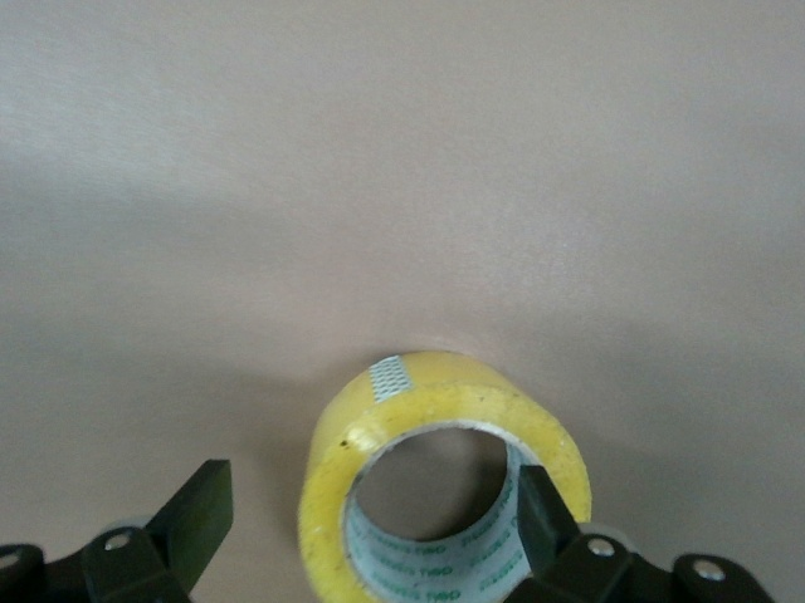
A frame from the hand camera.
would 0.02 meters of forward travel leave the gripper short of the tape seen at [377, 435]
No
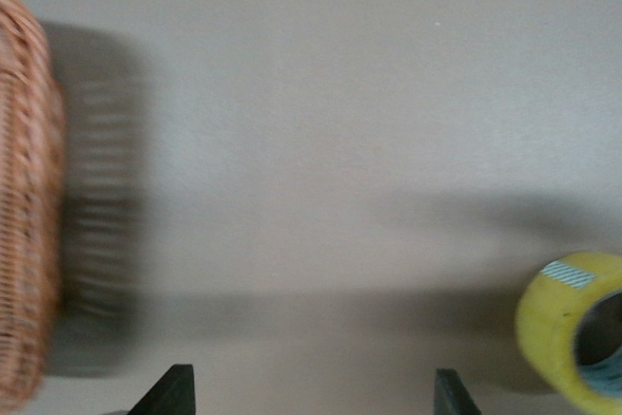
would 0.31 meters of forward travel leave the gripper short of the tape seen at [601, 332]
No
